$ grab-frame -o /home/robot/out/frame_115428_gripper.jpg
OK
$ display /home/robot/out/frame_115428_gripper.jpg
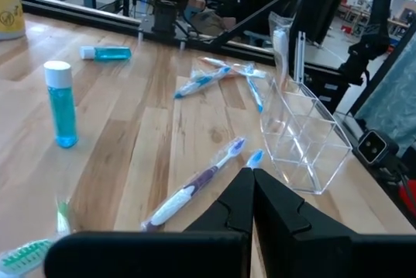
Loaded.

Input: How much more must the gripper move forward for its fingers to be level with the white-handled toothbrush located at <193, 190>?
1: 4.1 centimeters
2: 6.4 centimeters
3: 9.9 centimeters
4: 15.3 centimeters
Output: 4
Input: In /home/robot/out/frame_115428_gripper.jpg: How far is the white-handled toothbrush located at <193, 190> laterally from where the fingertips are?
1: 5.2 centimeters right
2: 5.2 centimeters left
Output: 2
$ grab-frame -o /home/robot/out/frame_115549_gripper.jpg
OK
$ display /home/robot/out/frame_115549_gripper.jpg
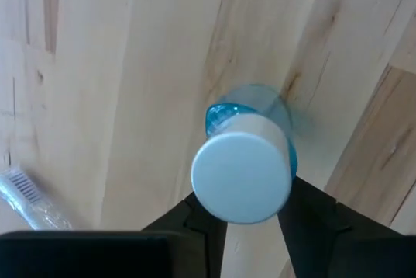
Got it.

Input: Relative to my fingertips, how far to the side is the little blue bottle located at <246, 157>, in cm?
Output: 0.6 centimeters left
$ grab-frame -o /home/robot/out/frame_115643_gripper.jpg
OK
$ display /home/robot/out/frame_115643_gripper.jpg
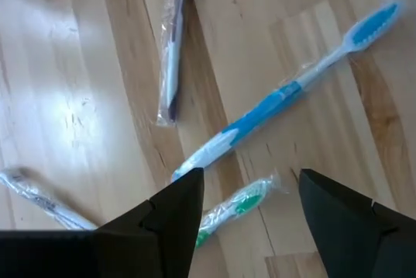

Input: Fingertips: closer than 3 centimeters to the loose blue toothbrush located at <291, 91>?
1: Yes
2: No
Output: 2
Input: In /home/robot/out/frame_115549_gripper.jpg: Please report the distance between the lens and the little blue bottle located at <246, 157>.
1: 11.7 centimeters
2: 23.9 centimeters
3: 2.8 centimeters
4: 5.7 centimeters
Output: 4
